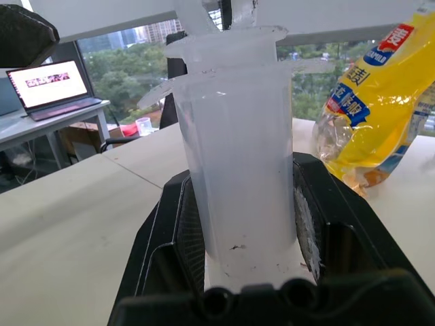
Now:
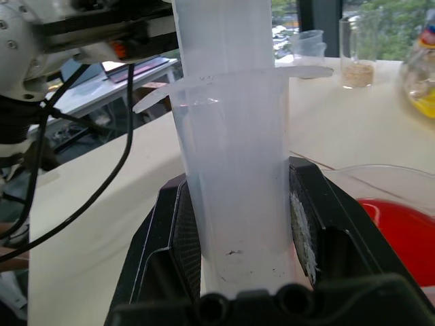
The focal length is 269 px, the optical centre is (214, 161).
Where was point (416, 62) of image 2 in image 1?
[324, 125]
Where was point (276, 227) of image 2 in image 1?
moved
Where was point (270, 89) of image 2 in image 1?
moved
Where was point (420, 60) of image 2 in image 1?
[327, 125]
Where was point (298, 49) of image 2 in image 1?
hidden
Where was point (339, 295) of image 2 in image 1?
on the gripper
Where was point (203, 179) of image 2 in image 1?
moved
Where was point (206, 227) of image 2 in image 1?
moved
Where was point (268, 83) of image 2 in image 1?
moved
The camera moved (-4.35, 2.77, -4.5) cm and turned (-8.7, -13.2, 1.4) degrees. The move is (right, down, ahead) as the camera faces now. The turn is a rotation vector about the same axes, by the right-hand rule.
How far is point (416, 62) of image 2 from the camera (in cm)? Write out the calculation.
Same point in image 1: (324, 125)
Lens distortion: small
With the camera's turn undone = (324, 125) rotated by (8.7, 13.2, -1.4) degrees = (410, 70)
Disparity in y = 70 - 62 = 8 px, too small to triangulate
Depth: about 36.4 cm
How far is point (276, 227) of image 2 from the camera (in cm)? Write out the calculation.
Same point in image 1: it moved, so can't triangulate
Depth: about 8.3 cm
